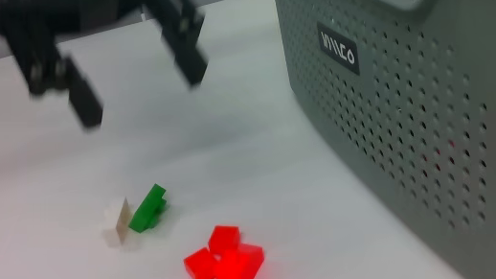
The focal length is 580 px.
**Question:** After mirroring the image left-to-right, would the red block near (200,264) sit to the right or left of the small white block near (117,214)?
**Answer:** left

**Question:** Dragging a cursor across the photo from the right edge to the left edge, which would it pass first, the small white block near (117,214) or the red block near (200,264)?
**Answer:** the red block

**Question:** Reading the picture downward from its upper edge, which comes last, the red block near (200,264) or the green block near (145,219)?
**Answer:** the red block

